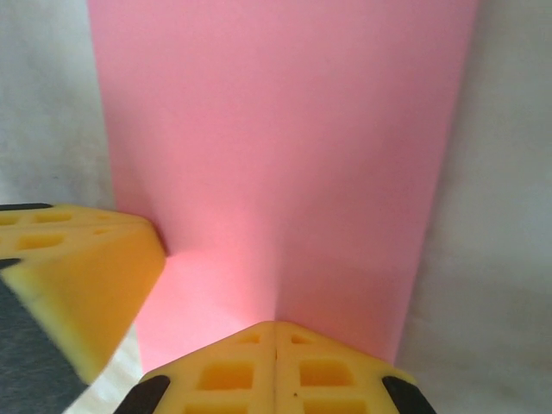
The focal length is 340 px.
**Are the camera and the spot at pixel (46,197) separated by more than 20 centimetres?**
No

**Distance, the spot at pixel (478,341) to the spot at pixel (46,197)?**
Measured point to point, the spot at pixel (478,341) and the spot at pixel (46,197) are 14.7 centimetres apart.

**At what distance from the camera does the spot at pixel (20,364) appear?**
The range from the camera to the spot at pixel (20,364) is 6.5 centimetres.

**How far does the spot at pixel (17,238) lie from the point of view of this shot?**
The spot at pixel (17,238) has a depth from the camera of 8.0 centimetres.

**Depth estimate for the spot at pixel (433,252), please.**
The depth of the spot at pixel (433,252) is 6.6 centimetres.

**Guess how far the spot at pixel (241,384) is from the lens.**
Measured from the camera, the spot at pixel (241,384) is 7.2 centimetres away.

**what depth is the spot at pixel (478,341) at**
From the viewpoint of this photo, the spot at pixel (478,341) is 6.8 centimetres away.

